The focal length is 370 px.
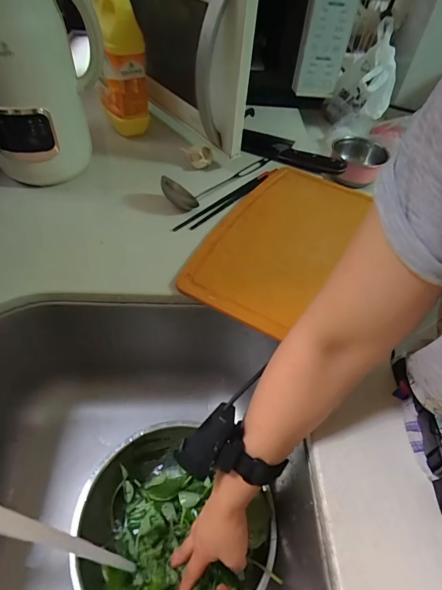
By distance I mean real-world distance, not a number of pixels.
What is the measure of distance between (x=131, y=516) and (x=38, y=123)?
0.564 metres

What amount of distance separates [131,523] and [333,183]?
0.645 meters

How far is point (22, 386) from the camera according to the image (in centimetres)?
54.1

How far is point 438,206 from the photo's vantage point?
211 mm

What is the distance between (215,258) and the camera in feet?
1.718

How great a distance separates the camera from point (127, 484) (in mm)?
530

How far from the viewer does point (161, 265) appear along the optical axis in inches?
23.35

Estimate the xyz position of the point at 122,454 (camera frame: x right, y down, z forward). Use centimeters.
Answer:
(-13.9, 22.5, 53.0)

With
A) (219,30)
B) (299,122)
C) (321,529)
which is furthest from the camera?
(299,122)

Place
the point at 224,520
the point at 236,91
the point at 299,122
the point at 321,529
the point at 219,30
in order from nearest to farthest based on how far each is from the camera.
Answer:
the point at 321,529 → the point at 224,520 → the point at 219,30 → the point at 236,91 → the point at 299,122

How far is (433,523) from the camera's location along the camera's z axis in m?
0.334

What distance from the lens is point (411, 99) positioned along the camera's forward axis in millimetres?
999

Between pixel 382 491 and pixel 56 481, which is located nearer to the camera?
pixel 382 491

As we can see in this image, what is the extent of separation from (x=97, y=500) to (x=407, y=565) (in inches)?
14.90

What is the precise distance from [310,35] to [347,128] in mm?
215

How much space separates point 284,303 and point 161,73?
24.77 inches

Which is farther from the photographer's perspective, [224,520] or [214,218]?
[214,218]

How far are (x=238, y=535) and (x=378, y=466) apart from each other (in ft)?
0.520

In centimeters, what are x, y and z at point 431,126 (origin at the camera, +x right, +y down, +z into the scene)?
(11.8, -9.4, 20.7)

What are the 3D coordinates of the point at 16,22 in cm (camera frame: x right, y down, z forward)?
(-24.8, -33.0, 45.2)

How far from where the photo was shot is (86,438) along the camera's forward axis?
23.60 inches

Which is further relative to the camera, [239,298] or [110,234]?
[110,234]

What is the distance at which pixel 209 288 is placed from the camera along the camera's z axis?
19.18 inches
